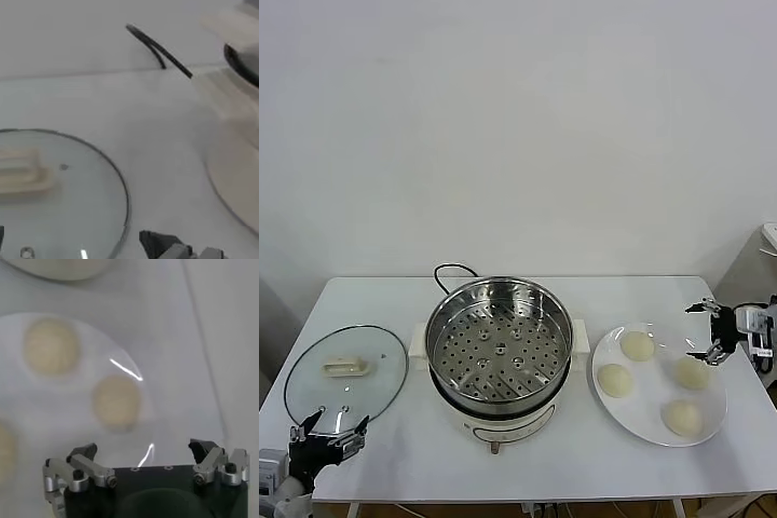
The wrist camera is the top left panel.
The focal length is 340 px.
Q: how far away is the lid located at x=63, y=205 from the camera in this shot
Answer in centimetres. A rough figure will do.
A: It's about 36 cm away.
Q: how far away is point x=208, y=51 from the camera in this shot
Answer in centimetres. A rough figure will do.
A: 71 cm.
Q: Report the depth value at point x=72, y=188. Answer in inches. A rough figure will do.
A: Roughly 15 in from the viewpoint.
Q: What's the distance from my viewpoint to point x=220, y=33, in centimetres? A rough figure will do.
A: 29 cm, roughly.
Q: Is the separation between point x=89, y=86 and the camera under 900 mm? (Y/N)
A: Y
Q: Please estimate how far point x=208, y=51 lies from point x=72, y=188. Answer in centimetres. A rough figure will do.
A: Looks like 45 cm.
